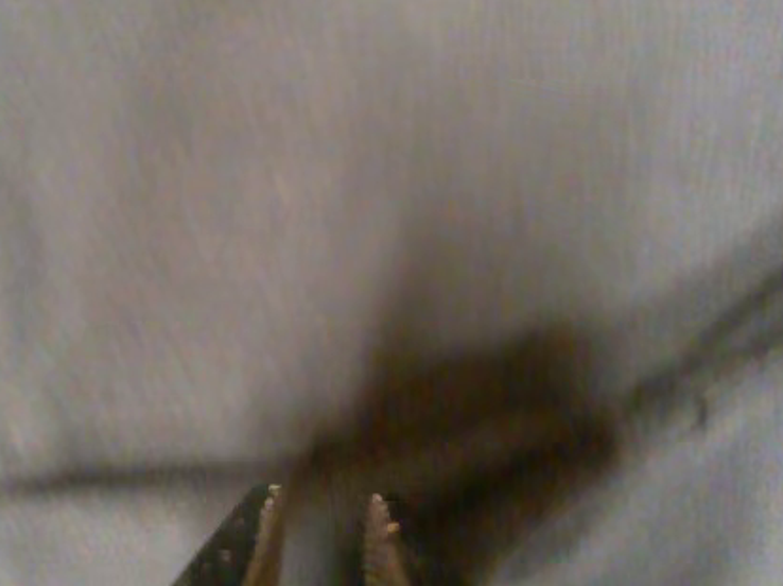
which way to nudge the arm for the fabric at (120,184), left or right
Left.
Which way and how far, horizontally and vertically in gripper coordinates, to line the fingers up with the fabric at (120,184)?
Left by 5.2 centimetres / up by 3.1 centimetres.
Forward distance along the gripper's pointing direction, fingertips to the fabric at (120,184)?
8.0 centimetres.
